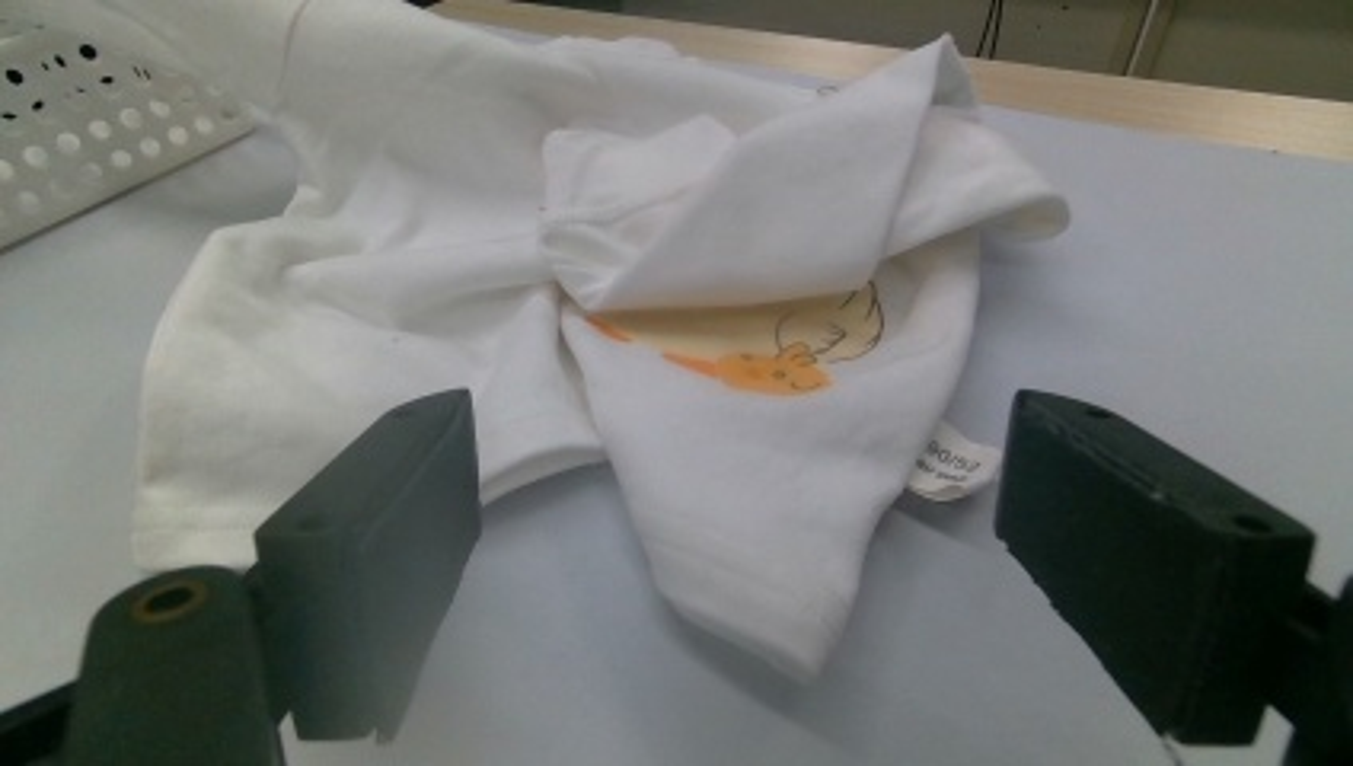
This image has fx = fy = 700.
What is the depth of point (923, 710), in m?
0.137
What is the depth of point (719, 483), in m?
0.171
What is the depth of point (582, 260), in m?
0.215
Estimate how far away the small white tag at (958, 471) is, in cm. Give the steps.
Physical span ≈ 1.7 cm
Opposite edges: (920, 453), (986, 484)
Span in the image = √((986 − 920)² + (484 − 453)²) = 73 px
Depth = focal length × physical span / span in the image = 700 × 1.7 / 73 = 16.3 cm
